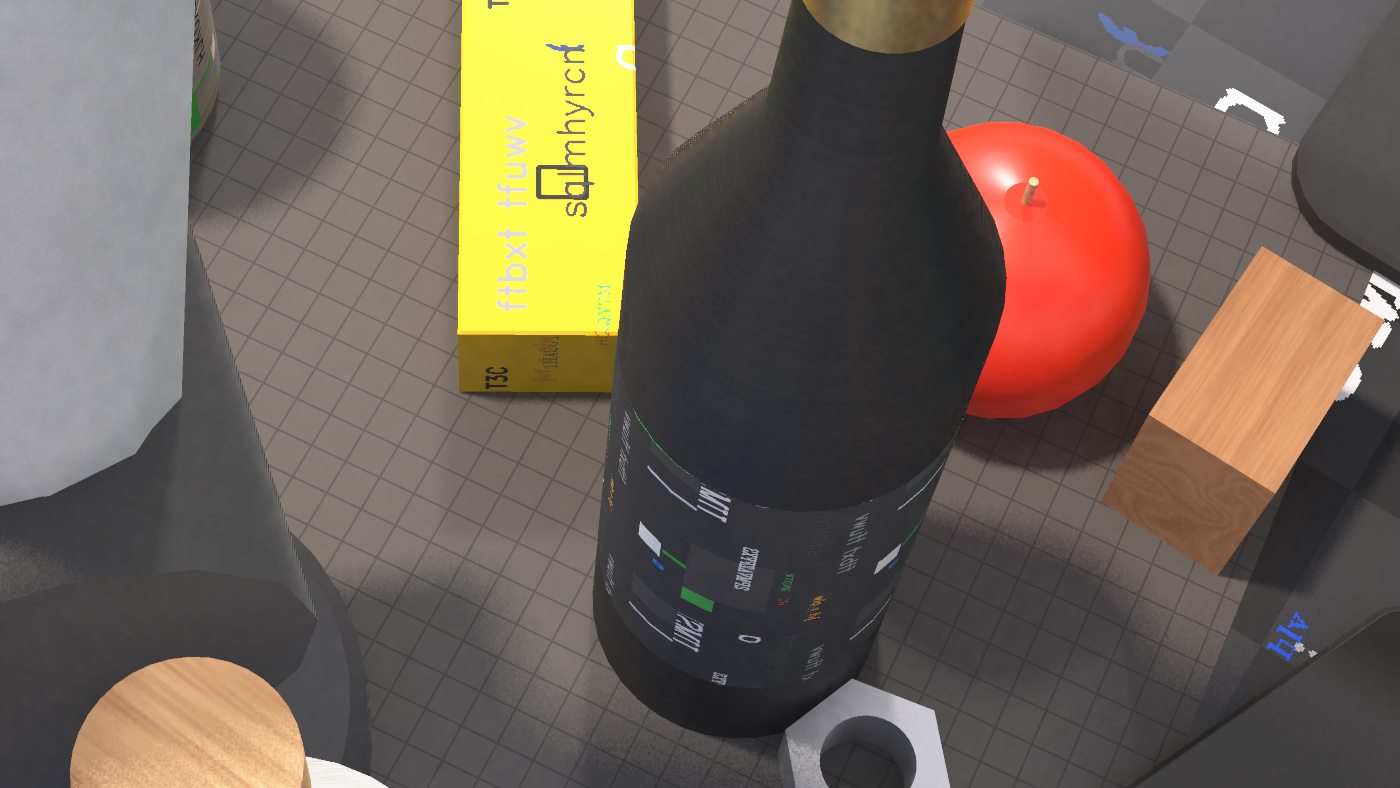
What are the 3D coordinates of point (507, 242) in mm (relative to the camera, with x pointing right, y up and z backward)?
(-51, 40, -664)

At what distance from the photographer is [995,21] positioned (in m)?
0.750

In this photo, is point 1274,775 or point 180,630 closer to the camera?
point 180,630

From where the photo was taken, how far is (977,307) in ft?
1.579

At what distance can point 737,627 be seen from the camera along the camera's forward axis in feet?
1.885

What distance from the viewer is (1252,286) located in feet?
2.140

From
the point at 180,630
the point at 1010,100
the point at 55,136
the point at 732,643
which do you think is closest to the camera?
the point at 55,136

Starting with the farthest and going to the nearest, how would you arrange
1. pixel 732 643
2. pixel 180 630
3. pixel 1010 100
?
1. pixel 1010 100
2. pixel 732 643
3. pixel 180 630

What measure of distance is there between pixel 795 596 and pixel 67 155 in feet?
0.859

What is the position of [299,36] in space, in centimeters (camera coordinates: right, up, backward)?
(-11.7, 10.4, -73.0)

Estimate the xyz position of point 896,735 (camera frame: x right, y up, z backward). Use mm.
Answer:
(50, -87, -635)

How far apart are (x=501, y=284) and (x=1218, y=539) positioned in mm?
201

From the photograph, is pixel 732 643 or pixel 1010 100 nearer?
pixel 732 643

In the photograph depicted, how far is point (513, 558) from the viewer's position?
0.664 meters

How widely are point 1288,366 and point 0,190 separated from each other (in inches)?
15.73

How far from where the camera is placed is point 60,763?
47.1 cm

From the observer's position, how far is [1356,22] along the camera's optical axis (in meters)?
0.760

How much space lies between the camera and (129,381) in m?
0.396

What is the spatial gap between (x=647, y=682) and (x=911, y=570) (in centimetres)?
8.3

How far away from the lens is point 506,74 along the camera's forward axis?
2.254 ft

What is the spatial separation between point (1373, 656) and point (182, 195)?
396 mm

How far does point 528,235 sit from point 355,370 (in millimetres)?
63
